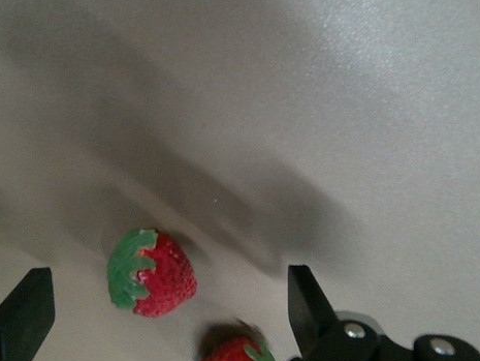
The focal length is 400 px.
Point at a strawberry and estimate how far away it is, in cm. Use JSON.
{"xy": [150, 271], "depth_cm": 14.6}
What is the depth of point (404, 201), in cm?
14.3
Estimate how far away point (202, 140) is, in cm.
14.2
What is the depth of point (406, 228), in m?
0.146
